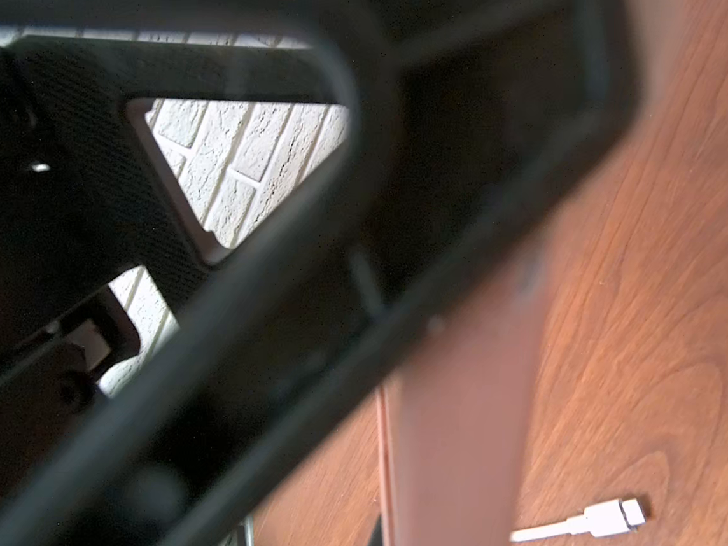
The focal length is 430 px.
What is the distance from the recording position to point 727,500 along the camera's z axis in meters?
0.13

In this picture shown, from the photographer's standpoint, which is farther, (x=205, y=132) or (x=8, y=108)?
(x=205, y=132)

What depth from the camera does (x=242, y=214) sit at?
62.0 cm

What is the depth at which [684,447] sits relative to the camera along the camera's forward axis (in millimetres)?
144

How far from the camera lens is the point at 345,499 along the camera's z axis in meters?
0.34

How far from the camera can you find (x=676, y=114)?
19.7 cm

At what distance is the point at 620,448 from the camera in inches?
6.48

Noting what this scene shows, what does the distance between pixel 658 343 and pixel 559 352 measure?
0.165 feet

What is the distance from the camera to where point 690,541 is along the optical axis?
0.13 m

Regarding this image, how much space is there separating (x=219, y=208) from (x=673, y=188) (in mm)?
544

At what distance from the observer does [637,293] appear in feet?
0.60

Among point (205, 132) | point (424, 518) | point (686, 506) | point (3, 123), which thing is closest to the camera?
point (424, 518)

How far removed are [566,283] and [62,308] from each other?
0.21 metres

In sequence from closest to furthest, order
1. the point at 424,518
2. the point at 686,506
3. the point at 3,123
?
the point at 424,518, the point at 3,123, the point at 686,506

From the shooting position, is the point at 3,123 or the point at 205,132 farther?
the point at 205,132

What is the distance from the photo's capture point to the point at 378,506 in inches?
11.79

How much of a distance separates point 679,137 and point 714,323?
0.09 metres

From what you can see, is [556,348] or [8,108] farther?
[556,348]

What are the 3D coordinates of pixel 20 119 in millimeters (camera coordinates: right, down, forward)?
(-64, -27, 91)

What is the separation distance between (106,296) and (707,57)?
26.4cm

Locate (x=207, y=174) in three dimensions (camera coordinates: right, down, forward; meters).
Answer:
(-0.199, -0.120, 0.601)

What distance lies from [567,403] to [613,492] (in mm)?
42

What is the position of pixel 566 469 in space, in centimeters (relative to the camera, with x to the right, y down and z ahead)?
(9.4, 8.5, 18.3)
